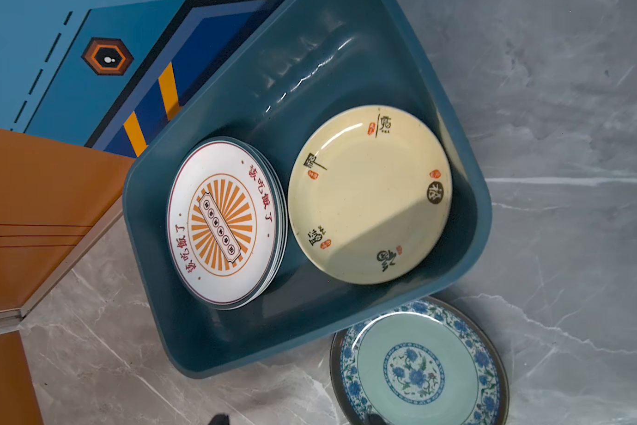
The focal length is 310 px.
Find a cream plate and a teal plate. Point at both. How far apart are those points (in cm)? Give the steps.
Cream plate: pixel (371, 185), depth: about 29.7 cm
Teal plate: pixel (417, 370), depth: about 29.4 cm
Difference in the image plane: about 16.9 cm
Depth difference = 29.7 - 29.4 = 0.3 cm
Straight-line distance = sqrt(difference in the image plane^2 + depth difference^2) = sqrt(16.9^2 + 0.3^2) = 16.9 cm
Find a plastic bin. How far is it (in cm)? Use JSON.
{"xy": [334, 54], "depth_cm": 30.4}
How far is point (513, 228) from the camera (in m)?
0.250
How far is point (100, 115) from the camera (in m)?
0.386
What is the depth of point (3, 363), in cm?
71.9
